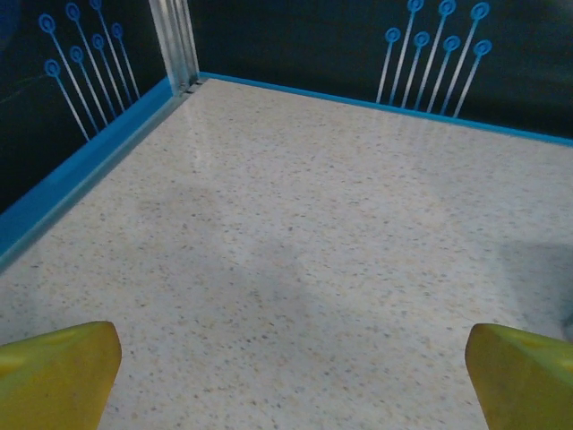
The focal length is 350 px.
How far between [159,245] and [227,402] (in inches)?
6.14

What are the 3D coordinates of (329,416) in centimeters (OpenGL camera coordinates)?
(2.9, -13.5, -23.2)

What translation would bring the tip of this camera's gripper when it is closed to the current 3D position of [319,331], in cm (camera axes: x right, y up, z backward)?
(2.4, -5.7, -17.8)

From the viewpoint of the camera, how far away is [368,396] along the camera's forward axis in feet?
0.786

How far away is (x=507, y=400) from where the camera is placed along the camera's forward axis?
77mm

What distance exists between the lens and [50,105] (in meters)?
0.389

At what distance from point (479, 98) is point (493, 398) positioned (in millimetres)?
488

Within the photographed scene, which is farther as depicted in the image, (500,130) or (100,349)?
(500,130)

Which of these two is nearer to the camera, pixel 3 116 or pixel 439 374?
pixel 439 374

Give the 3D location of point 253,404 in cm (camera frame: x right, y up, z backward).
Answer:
(-2.2, -13.0, -23.6)

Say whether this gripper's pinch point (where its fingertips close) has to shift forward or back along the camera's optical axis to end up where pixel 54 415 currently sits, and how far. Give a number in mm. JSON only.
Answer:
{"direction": "back", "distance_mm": 23}

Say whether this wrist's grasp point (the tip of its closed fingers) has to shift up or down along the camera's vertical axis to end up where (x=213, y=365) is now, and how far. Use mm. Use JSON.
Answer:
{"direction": "down", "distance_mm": 76}

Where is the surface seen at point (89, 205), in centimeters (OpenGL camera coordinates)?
(-20.5, 0.9, -36.0)

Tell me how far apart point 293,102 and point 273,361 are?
1.192 ft

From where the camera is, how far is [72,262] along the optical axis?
0.312 metres

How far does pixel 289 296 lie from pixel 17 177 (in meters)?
0.324

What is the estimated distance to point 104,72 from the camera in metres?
0.447

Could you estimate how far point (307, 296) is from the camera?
0.292 metres

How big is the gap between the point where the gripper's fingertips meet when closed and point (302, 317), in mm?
192

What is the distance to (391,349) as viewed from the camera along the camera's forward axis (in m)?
0.262

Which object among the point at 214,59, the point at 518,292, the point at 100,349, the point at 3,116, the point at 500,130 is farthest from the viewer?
the point at 214,59

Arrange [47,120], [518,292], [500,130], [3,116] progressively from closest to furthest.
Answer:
1. [518,292]
2. [3,116]
3. [47,120]
4. [500,130]

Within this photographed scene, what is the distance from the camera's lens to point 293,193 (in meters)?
0.374

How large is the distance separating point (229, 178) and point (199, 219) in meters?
0.066

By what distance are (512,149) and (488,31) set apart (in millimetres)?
145

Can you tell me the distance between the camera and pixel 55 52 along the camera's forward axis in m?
0.378

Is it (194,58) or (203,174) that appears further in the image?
(194,58)
